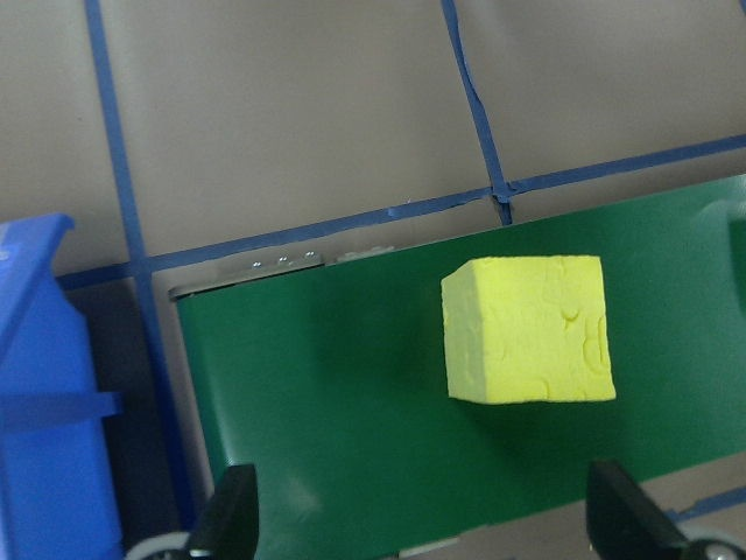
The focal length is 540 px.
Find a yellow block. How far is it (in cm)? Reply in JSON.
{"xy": [525, 317], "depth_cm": 22.2}
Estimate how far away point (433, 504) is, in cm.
26.9
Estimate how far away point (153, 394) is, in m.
0.328
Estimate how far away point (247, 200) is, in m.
0.354
